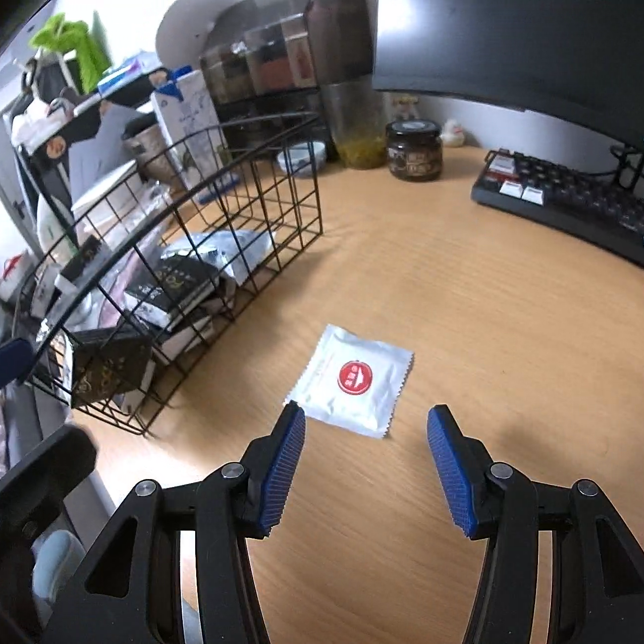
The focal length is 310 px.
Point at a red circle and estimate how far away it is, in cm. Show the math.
Position in the image: (355, 379)
Endpoints: (355, 360), (355, 395)
Apparent size = 395 - 360 = 35 px
Actual size ≈ 2.2 cm
Depth = focal length * actual size / apparent size = 310 * 2.2 / 35 = 19.5 cm
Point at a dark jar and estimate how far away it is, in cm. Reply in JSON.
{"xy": [413, 141], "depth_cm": 28.7}
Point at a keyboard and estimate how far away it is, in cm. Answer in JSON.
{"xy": [548, 193], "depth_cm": 24.8}
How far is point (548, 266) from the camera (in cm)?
22.5
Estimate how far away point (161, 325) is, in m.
0.170
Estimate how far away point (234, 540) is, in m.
0.051
